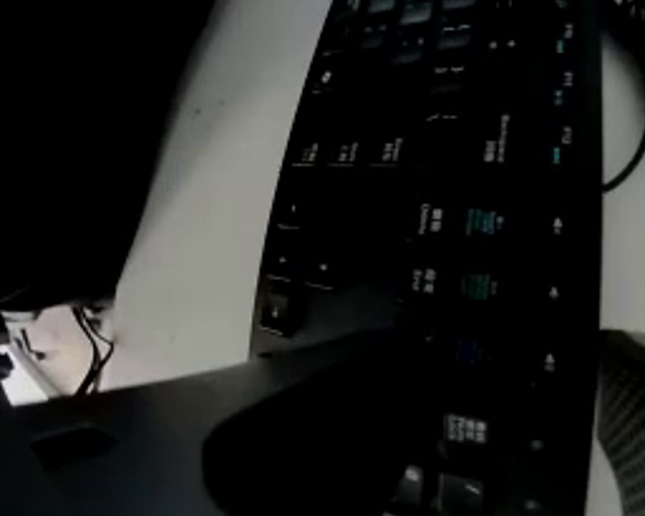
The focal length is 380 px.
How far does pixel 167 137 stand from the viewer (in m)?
0.252

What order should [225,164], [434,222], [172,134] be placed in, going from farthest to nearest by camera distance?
[172,134] > [225,164] > [434,222]

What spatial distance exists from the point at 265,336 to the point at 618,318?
4.73 inches

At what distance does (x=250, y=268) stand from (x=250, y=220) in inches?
0.87

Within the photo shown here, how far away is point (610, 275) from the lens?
9.9 cm

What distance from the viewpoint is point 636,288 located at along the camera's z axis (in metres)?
0.094

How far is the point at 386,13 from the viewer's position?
0.123m

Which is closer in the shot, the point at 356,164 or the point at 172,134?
the point at 356,164

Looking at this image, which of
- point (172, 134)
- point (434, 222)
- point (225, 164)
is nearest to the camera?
point (434, 222)

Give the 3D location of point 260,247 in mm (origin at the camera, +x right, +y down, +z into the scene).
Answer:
(-28, -4, 188)

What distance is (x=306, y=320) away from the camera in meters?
0.139

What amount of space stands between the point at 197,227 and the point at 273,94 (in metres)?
0.079

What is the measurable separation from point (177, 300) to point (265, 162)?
87mm

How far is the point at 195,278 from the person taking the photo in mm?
213

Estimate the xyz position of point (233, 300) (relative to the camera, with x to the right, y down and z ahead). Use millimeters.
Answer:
(-41, 20, 195)

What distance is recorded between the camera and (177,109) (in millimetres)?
252

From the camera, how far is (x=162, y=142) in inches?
10.04

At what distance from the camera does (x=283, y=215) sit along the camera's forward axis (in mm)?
145

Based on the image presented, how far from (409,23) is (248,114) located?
114 mm

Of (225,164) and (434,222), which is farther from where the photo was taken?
(225,164)

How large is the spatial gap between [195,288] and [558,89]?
7.50 inches

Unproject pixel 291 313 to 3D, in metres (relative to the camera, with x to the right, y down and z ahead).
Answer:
(-0.011, 0.019, 0.142)
